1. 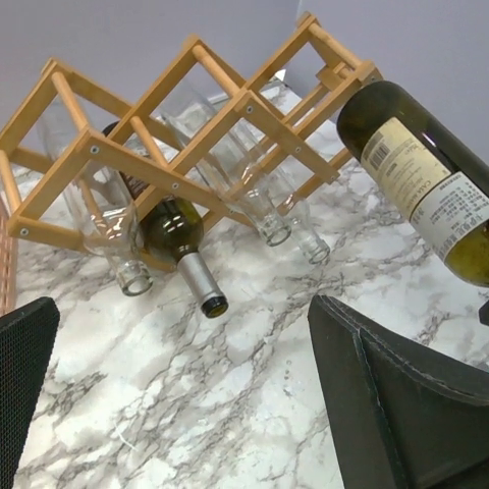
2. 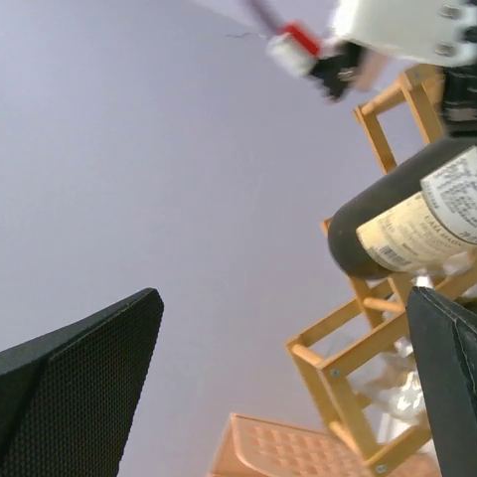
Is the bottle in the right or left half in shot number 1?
Right
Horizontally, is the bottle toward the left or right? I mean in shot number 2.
Right
